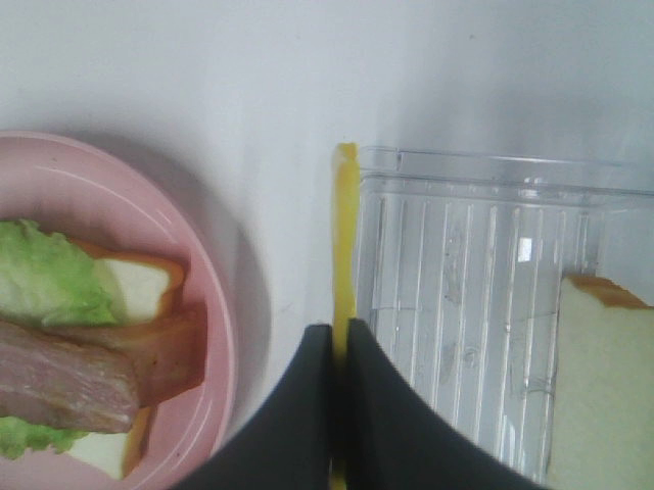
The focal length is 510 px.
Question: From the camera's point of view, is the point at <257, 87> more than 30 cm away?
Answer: no

